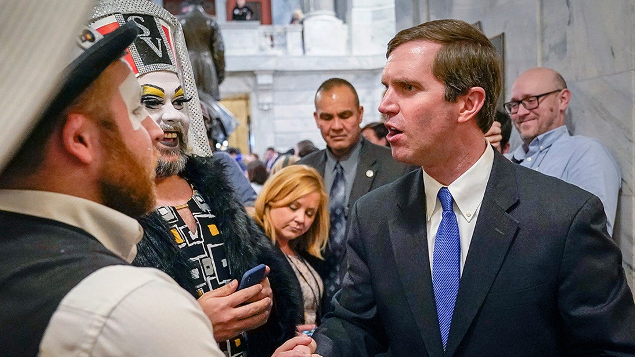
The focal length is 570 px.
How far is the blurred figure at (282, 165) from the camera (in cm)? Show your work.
Endpoints: (270, 174), (299, 158)
Physical span ≈ 26.2 cm
Span in pixels = sqrt((299 - 270)^2 + (174 - 158)^2) = 33 px
Depth = focal length * physical span / span in pixels = 570 * 26.2 / 33 = 452.5 cm
